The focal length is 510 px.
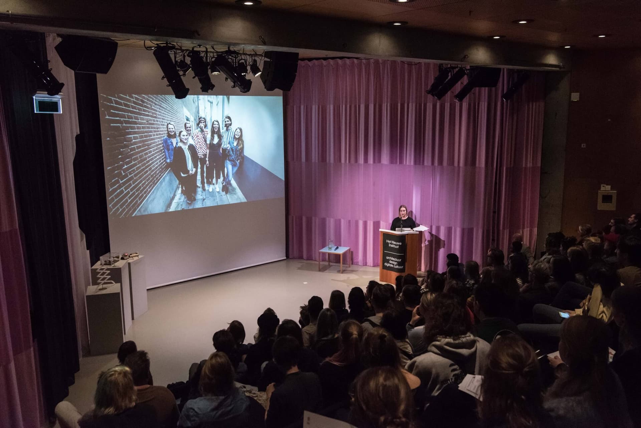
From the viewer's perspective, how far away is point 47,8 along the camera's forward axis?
338cm

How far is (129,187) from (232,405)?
17.8 ft

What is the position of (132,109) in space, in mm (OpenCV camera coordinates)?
(-2699, -1494, 7238)

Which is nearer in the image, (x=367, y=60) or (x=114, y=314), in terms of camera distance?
(x=114, y=314)

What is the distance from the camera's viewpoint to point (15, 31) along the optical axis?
402 centimetres

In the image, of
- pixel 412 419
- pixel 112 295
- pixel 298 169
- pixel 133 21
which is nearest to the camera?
pixel 412 419

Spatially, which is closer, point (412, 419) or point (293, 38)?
point (412, 419)

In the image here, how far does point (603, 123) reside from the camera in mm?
7555

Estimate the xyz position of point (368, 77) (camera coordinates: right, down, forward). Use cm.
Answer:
(81, -234, 865)

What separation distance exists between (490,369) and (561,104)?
22.9ft

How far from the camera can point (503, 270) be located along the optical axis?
3.60 m

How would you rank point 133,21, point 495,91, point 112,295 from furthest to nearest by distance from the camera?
point 495,91
point 112,295
point 133,21

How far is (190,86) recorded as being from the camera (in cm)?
784

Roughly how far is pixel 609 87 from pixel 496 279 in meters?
5.55

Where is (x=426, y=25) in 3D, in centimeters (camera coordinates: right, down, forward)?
(112, -200, 537)

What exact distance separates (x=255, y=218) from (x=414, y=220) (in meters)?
2.82

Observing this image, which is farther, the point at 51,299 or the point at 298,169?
the point at 298,169

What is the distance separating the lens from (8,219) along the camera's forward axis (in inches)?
153

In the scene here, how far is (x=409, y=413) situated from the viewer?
181 cm

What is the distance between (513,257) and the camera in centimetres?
511

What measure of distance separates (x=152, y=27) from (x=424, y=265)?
609 centimetres

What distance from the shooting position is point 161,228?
783 cm

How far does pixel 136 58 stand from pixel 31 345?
14.7 ft
